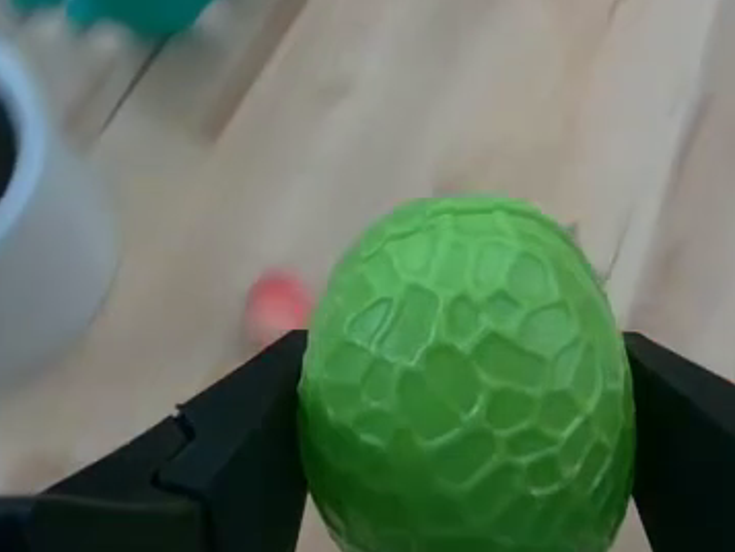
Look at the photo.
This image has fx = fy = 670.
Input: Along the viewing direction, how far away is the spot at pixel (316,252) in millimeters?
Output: roughly 261 mm
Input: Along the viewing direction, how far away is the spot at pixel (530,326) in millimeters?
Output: roughly 79 mm
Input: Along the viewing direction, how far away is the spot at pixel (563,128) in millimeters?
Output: roughly 292 mm
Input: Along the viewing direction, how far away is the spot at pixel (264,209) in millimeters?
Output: roughly 267 mm
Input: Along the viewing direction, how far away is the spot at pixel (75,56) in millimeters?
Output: roughly 289 mm
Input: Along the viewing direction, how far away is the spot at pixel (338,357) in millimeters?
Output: roughly 86 mm
